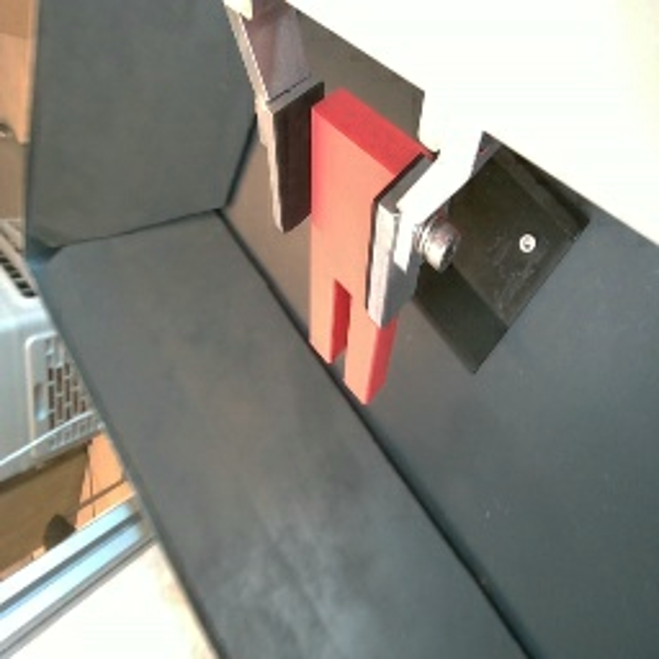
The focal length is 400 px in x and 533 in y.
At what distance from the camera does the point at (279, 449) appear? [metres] Roughly 0.400 metres.
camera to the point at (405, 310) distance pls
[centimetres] Roughly 36.3 centimetres.
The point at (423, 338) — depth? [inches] Roughly 14.1 inches.
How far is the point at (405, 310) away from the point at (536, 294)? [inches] Roughly 4.2 inches.
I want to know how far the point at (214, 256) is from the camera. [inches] Roughly 18.2 inches.
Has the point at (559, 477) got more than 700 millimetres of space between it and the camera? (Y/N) N.
